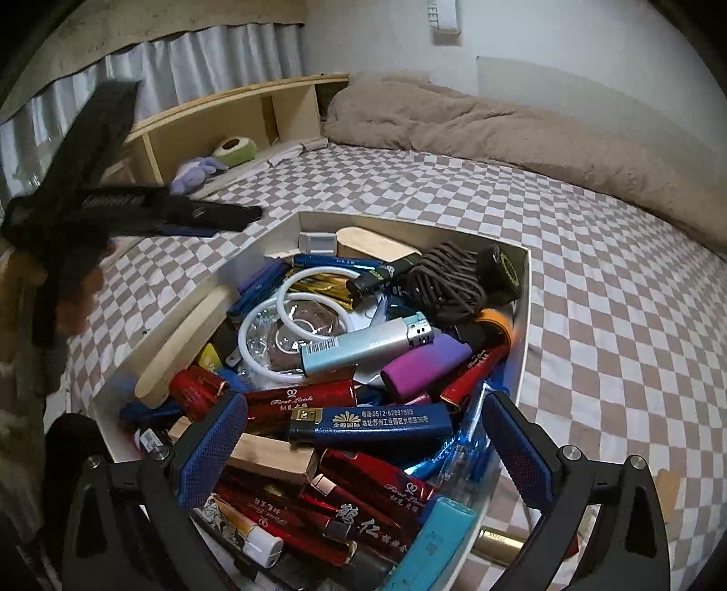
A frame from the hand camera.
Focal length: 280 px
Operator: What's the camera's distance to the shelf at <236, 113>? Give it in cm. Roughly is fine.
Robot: 83
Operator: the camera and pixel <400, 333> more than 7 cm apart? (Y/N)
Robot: Y.
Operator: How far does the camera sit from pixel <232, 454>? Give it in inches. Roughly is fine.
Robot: 5
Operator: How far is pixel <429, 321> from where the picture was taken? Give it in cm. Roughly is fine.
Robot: 20
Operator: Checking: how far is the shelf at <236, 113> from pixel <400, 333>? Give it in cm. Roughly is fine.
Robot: 119
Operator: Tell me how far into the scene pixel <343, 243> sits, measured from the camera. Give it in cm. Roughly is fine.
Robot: 27
